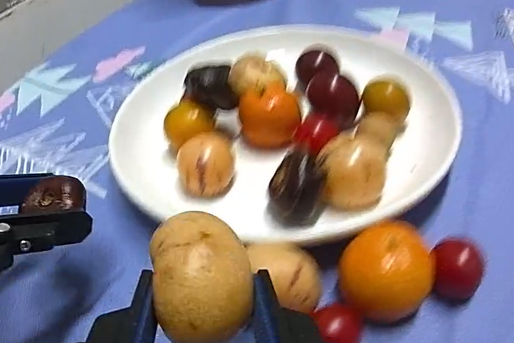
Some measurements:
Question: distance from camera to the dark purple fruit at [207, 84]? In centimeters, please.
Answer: The camera is 25.1cm from the dark purple fruit at [207, 84].

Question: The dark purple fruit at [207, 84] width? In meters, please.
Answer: Close to 0.031m.

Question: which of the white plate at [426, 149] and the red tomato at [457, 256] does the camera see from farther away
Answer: The white plate is more distant.

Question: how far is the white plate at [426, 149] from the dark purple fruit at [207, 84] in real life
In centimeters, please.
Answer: I'd say 15.5cm.

